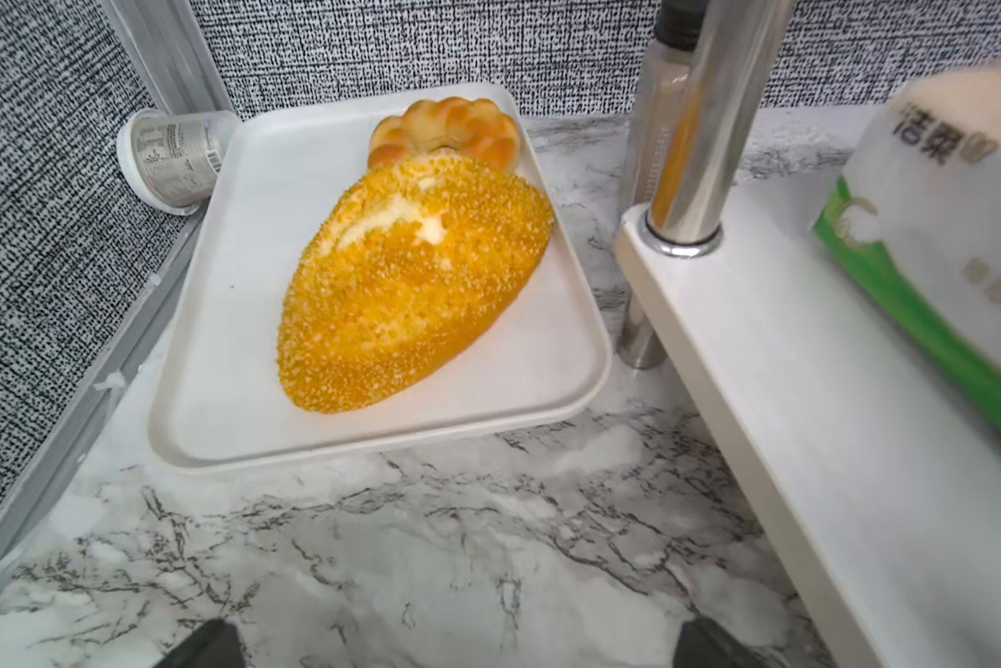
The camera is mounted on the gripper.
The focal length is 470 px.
[INFO] width of the tipped container near (172,157): 7 centimeters
[INFO] distance camera to the tipped container near (172,157): 34 centimeters
